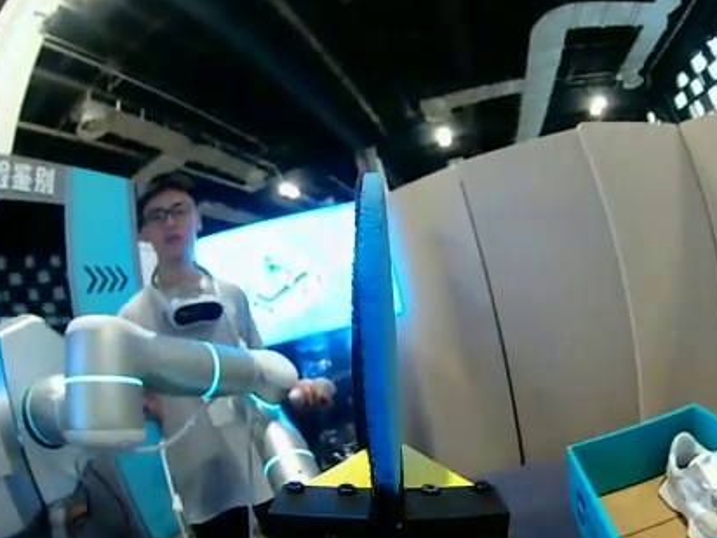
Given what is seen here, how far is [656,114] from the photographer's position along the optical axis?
12.551 feet

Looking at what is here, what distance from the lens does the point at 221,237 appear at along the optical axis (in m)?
1.87

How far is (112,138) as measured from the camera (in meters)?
3.39

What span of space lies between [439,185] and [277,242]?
91.8cm

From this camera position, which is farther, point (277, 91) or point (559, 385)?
point (277, 91)

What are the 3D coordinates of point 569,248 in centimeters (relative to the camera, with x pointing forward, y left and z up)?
(154.0, -99.7, 12.4)

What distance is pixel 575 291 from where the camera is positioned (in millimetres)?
1525

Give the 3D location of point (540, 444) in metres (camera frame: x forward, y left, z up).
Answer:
(1.606, -0.958, -0.916)

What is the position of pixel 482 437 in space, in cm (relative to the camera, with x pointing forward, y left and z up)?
(179.6, -68.5, -93.0)

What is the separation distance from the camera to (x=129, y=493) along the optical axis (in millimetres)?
1768

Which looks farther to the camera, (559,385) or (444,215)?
(444,215)

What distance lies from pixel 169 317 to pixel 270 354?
1.032 ft

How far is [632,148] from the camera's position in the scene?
1422 millimetres

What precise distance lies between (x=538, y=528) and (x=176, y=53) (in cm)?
427.3

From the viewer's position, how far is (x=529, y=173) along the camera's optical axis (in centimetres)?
164.8

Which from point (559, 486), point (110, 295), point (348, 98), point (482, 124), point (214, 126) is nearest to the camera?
point (559, 486)

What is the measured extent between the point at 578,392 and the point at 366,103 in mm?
4466

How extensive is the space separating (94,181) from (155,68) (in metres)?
1.55

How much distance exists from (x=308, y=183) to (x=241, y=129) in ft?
4.88

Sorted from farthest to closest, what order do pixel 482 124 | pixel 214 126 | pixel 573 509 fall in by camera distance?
pixel 482 124 → pixel 214 126 → pixel 573 509

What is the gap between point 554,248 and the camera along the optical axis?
1586 mm

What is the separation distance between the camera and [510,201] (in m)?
1.71

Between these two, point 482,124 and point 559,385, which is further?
point 482,124
